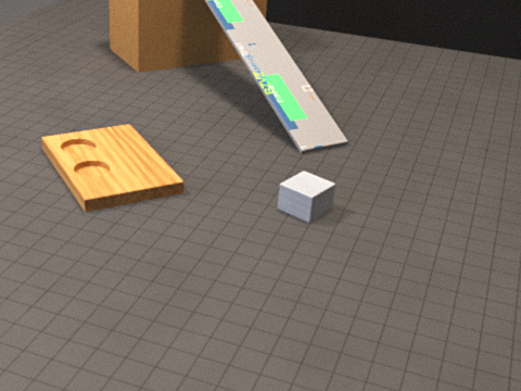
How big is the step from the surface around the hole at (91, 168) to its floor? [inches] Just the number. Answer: 0.2
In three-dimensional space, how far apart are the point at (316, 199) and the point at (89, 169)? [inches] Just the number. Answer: 6.4
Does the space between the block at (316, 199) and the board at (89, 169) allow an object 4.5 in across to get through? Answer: nope
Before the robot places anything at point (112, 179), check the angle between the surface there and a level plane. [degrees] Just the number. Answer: 1
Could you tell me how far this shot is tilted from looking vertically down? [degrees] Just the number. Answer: 62
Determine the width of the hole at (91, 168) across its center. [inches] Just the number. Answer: 1.0
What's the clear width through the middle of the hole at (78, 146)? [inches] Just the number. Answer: 1.0
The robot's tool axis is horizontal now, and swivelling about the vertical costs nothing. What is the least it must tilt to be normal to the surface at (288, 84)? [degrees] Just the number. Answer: 66
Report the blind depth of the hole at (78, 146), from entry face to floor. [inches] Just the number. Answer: 0.2
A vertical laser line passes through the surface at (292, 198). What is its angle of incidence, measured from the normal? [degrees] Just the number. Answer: 90
